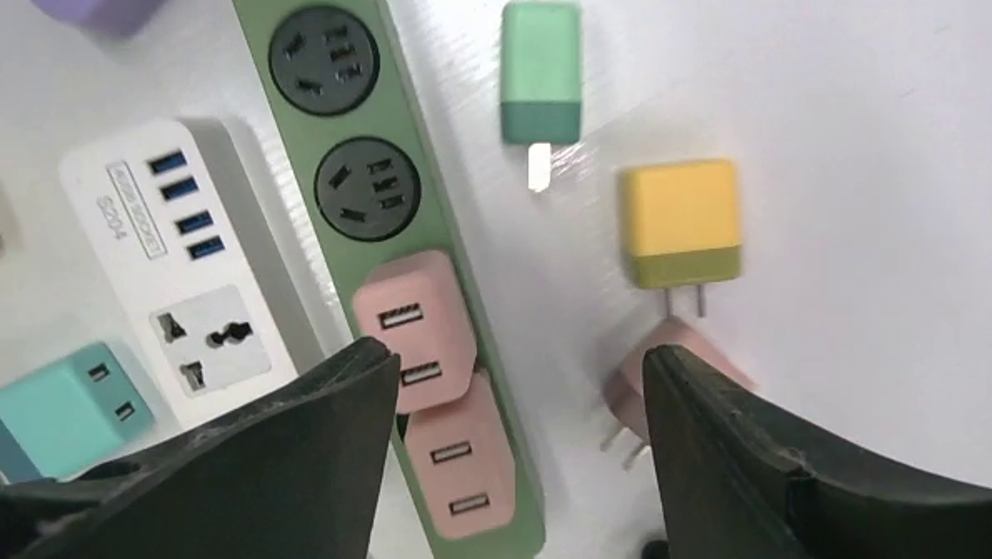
If you stood in front of the camera looking at it, would the green power strip be on your right? Yes.
If the green power strip got shoved toward the loose pink plug at x=629, y=389, would it move to the right from the camera's view? Yes.
